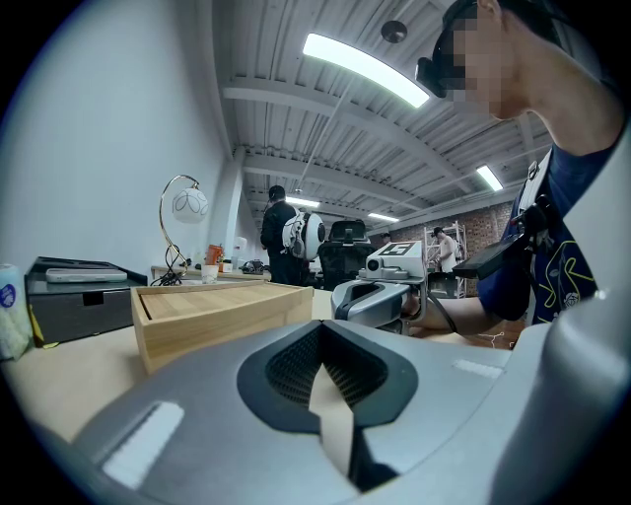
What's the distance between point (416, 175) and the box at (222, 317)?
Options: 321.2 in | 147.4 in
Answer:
147.4 in
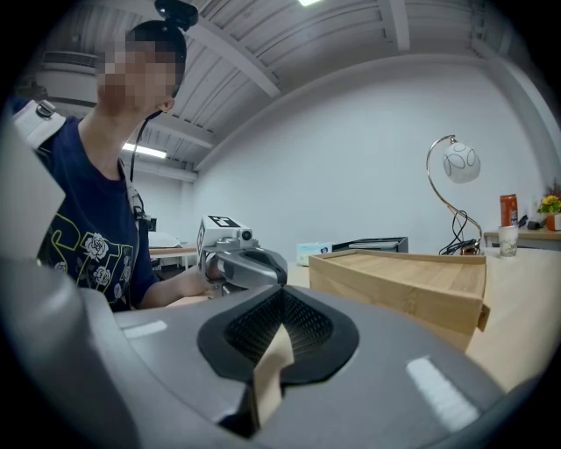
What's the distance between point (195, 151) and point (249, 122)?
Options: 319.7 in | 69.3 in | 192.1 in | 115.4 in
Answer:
69.3 in
